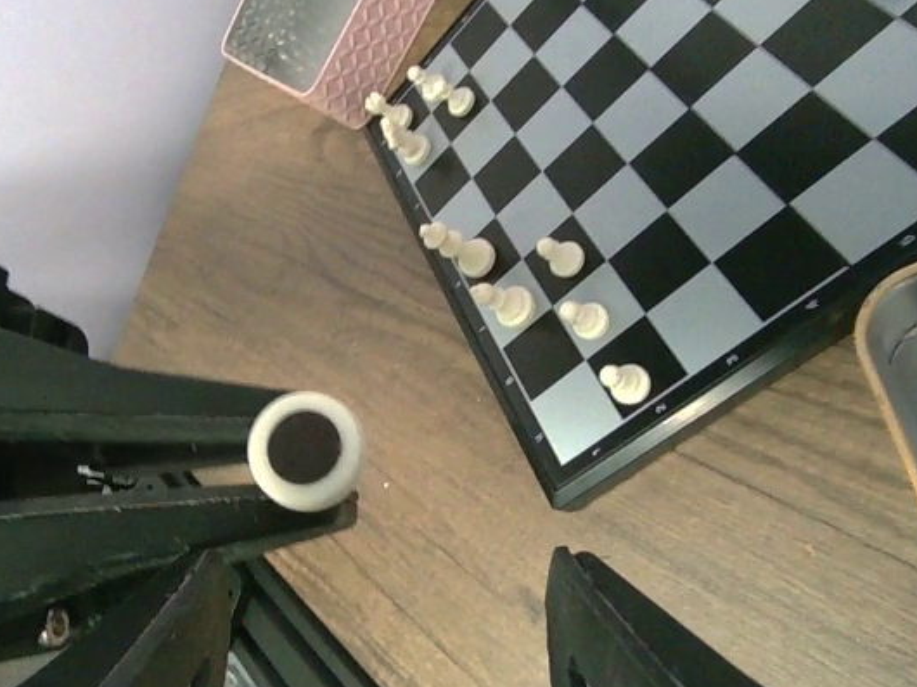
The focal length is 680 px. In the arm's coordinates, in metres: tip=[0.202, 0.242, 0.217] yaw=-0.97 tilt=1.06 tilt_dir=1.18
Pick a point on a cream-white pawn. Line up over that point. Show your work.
Cream-white pawn: pixel (511, 303)
Spot straight below the gripper: (800, 605)
Gap right in the image ≈ -0.086 m
Gap up in the image ≈ 0.131 m
Image right, in the arm's axes = (cos(yaw), sin(yaw)) = (cos(-0.97), sin(-0.97)) = (0.565, -0.825)
Image up, in the arm's axes = (-sin(yaw), cos(yaw)) = (0.825, 0.565)
Move = gap right × image right + gap up × image up = -0.086 × (0.565, -0.825) + 0.131 × (0.825, 0.565) = (0.059, 0.145) m
Target = tip + move = (0.202, 0.242) + (0.059, 0.145) = (0.261, 0.387) m
Distance to move = √(0.059² + 0.145²) = 0.157 m
Already lined up (within 0.02 m)? 0.157 ≥ 0.02, so no
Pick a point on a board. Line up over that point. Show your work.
Board: pixel (703, 108)
Spot straight below the gripper: (800, 605)
Gap right in the image ≈ 0.008 m, after correcting for the viewing angle (in raw pixels, the point is left of the landing spot)
Gap up in the image ≈ 0.192 m
Image right, in the arm's axes = (cos(yaw), sin(yaw)) = (cos(-0.97), sin(-0.97)) = (0.565, -0.825)
Image up, in the arm's axes = (-sin(yaw), cos(yaw)) = (0.825, 0.565)
Move = gap right × image right + gap up × image up = 0.008 × (0.565, -0.825) + 0.192 × (0.825, 0.565) = (0.163, 0.102) m
Target = tip + move = (0.202, 0.242) + (0.163, 0.102) = (0.365, 0.344) m
Distance to move = √(0.163² + 0.102²) = 0.192 m
Already lined up (within 0.02 m)? 0.192 ≥ 0.02, so no
